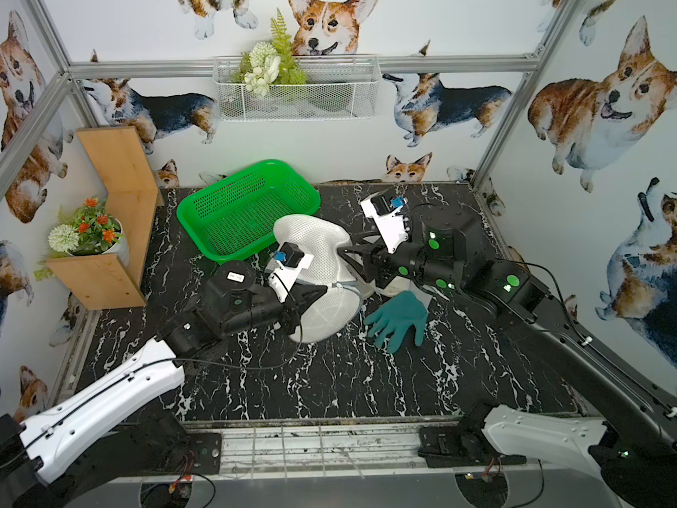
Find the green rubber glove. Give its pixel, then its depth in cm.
(404, 310), 94.5 cm
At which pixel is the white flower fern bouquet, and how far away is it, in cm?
(265, 66), 81.0 cm
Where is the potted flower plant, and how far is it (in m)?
(91, 230), 0.840 m
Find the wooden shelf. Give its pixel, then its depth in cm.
(100, 282), 85.3 cm
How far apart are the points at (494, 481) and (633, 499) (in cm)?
37.8
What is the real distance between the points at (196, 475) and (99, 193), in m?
0.802
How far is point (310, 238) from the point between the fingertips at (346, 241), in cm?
6.8
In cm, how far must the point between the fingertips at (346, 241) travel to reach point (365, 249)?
9.0
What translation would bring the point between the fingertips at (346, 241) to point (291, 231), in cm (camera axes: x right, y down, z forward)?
-9.9, -1.9, -1.1
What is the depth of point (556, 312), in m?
0.454
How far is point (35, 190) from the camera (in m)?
0.828
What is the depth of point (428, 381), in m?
0.846
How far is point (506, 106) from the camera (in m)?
1.060
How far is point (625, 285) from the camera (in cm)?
75.1
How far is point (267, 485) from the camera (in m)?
0.742
